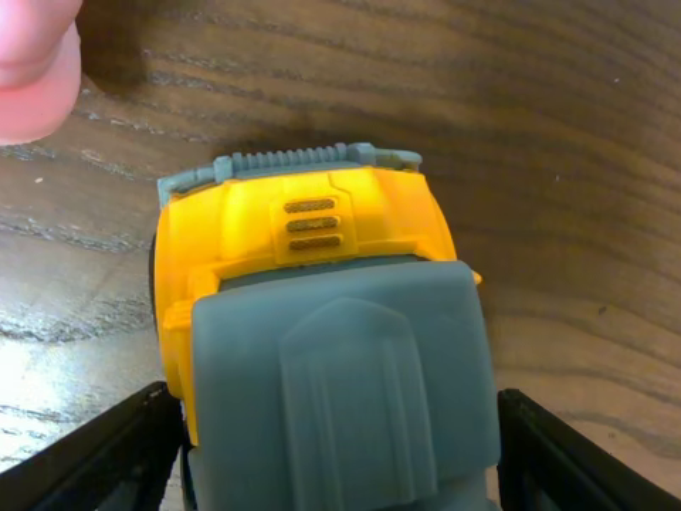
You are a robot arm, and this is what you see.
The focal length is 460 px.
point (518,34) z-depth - 12.6 centimetres
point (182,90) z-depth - 11.1 centimetres
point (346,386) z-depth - 5.7 centimetres
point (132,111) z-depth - 11.0 centimetres
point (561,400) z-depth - 14.2 centimetres
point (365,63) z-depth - 11.9 centimetres
